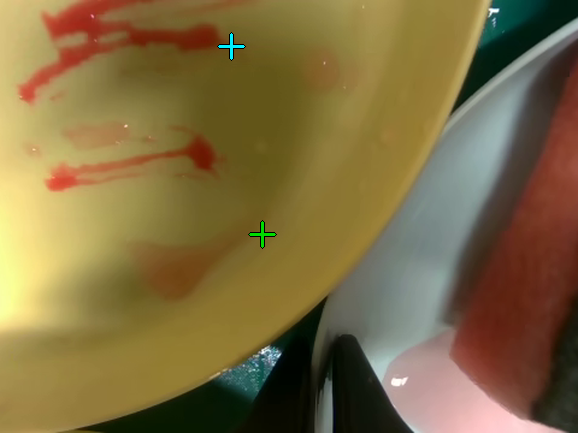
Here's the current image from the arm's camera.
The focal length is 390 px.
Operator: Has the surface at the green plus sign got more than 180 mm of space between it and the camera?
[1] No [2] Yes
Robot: [1] No
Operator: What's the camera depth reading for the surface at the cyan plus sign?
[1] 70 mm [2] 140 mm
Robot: [1] 70 mm
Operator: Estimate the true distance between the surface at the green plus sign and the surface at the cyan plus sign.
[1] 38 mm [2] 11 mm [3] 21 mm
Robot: [1] 38 mm
